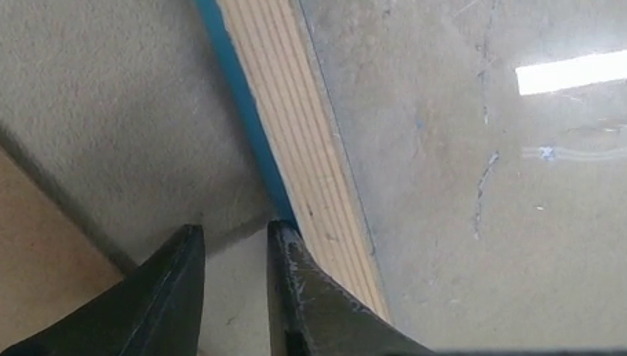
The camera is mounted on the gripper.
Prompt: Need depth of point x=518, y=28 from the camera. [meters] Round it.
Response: about 0.17 meters

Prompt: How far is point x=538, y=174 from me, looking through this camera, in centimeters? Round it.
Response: about 19 centimeters

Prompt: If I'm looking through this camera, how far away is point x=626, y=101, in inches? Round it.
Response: about 8 inches

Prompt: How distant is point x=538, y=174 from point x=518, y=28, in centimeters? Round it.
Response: about 5 centimeters

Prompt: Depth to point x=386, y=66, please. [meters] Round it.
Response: about 0.15 meters

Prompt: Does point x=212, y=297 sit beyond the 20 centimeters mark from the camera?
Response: no

